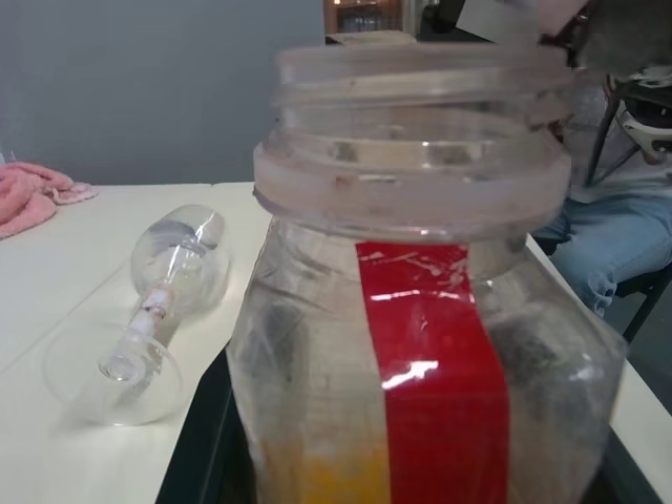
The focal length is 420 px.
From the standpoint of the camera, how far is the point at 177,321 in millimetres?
310

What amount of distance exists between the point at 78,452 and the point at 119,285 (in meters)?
0.183

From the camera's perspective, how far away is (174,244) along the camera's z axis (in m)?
0.317

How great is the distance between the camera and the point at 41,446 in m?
0.215

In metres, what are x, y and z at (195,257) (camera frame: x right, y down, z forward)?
(-0.112, 0.001, 0.322)

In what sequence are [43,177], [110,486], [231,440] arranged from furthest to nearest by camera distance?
[43,177], [110,486], [231,440]

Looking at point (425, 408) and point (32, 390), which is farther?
point (32, 390)

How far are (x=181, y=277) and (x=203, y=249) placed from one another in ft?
0.108

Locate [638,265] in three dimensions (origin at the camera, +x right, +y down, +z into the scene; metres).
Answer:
(0.646, 0.018, 0.880)

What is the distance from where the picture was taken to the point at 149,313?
0.260m

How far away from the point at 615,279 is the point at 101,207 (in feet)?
3.229

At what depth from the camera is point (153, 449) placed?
21.0 centimetres

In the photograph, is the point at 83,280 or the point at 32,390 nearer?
the point at 32,390

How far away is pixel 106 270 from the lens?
0.393 metres

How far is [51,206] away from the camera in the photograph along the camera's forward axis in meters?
0.551

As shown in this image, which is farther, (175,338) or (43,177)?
(43,177)

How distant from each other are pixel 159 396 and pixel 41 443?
0.061m

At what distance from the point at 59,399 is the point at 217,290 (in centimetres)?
13.3

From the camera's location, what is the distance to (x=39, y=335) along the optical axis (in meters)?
0.303

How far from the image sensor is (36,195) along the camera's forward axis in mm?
549

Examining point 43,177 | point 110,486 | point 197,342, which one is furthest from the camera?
point 43,177

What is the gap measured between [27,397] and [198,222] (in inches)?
6.61

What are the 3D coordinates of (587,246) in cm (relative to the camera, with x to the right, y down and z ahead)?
(54.9, -2.3, 90.5)
